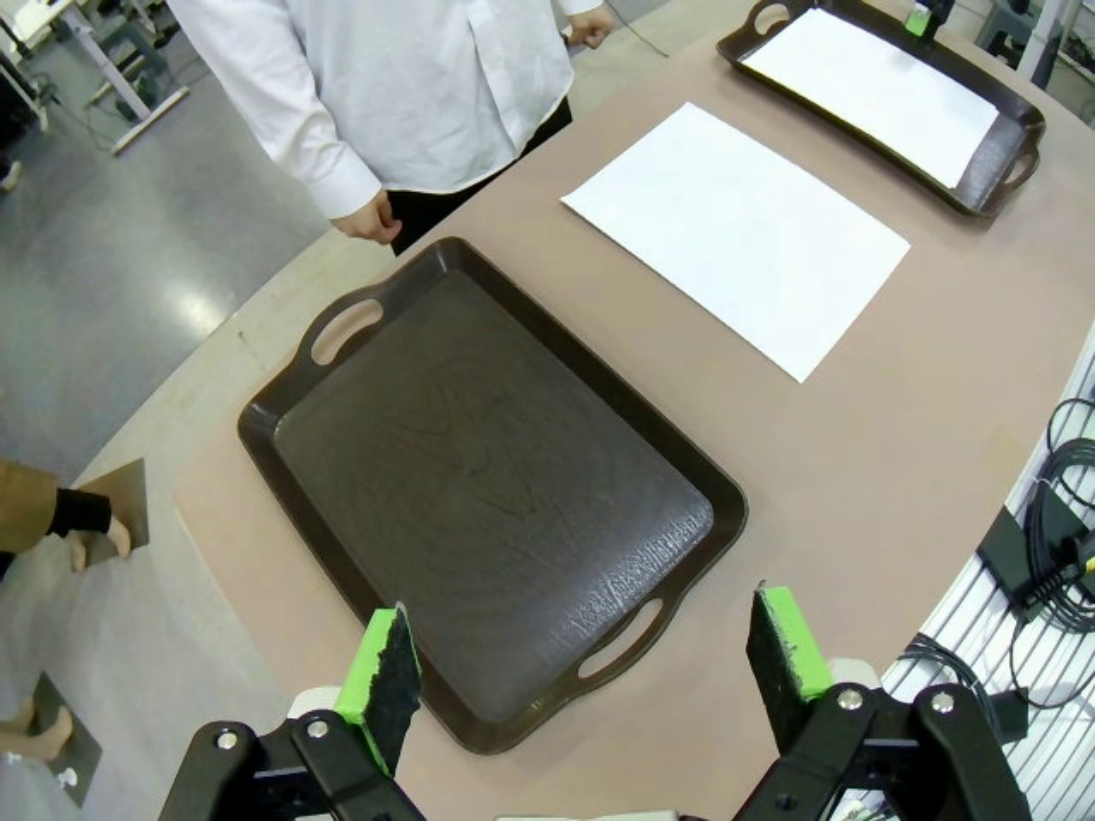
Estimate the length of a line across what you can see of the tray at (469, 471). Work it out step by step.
Physical size ≈ 29.1 cm
Edges: (359, 615), (599, 359)
Size in pixels = sqrt((599 - 359)^2 + (615 - 359)^2) = 351 px
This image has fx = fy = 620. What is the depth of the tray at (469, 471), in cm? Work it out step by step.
Distance = focal length * physical size / size in pixels = 620 * 29.1 / 351 = 51.4 cm
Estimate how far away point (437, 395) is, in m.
0.550
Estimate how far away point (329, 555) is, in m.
0.496
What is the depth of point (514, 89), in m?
0.713
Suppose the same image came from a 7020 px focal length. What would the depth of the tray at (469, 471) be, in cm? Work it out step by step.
Distance = focal length * physical size / size in pixels = 7020 * 29.1 / 351 = 582.0 cm
